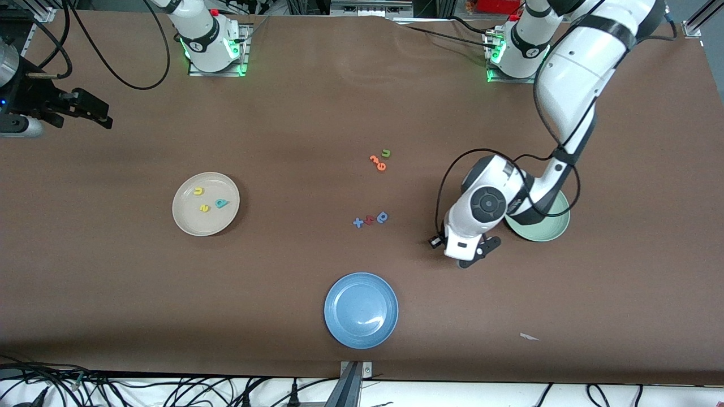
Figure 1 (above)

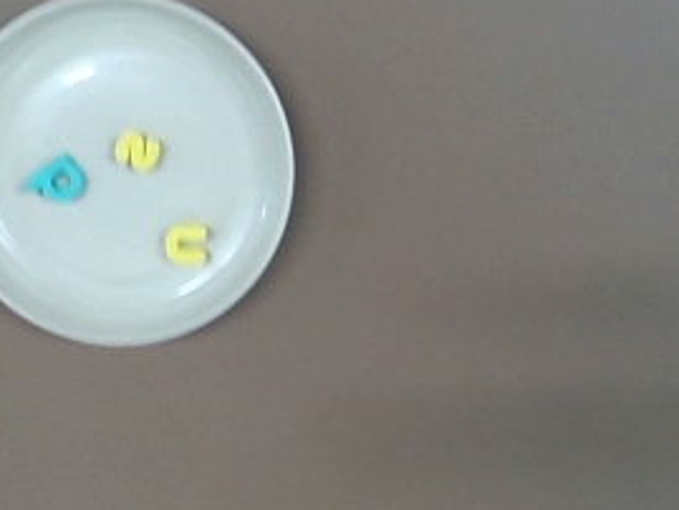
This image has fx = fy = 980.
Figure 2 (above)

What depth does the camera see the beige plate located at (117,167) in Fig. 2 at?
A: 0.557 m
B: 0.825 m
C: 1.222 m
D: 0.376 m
A
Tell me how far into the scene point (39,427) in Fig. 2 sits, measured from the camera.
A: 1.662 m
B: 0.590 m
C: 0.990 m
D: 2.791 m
B
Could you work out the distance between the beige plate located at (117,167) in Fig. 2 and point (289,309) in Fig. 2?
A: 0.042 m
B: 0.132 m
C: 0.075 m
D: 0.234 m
B
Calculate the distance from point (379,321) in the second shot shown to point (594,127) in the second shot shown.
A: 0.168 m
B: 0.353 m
A
